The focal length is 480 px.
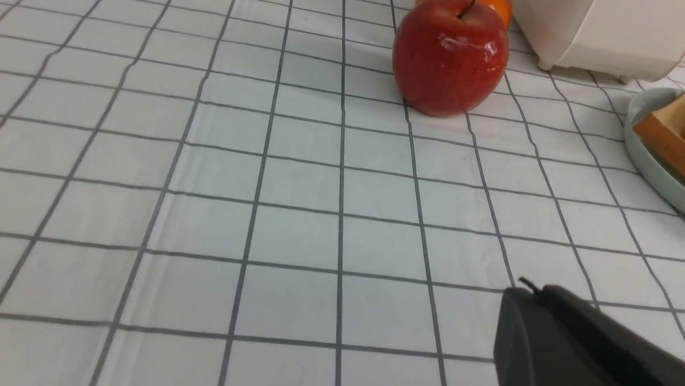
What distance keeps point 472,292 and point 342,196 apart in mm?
83

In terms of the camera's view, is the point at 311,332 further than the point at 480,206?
No

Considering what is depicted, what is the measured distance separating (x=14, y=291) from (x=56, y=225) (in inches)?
1.34

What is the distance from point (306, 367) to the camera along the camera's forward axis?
0.193m

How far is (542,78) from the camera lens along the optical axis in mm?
415

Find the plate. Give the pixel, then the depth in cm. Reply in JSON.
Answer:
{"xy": [651, 160], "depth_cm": 33.7}

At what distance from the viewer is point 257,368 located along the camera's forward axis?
0.188 meters

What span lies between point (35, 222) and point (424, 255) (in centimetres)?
17.8

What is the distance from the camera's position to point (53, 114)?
25.3 centimetres

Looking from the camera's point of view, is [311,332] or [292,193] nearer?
[311,332]

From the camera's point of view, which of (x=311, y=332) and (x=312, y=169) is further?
(x=312, y=169)

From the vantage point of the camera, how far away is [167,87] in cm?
29.0

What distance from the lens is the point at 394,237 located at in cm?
25.0

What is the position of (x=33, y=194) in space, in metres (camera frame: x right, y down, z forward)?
(-0.139, -0.002, 0.217)

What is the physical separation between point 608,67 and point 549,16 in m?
0.065

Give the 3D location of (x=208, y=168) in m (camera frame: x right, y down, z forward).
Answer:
(-0.071, -0.016, 0.253)

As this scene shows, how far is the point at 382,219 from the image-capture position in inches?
10.13

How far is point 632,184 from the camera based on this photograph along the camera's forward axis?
0.337 m
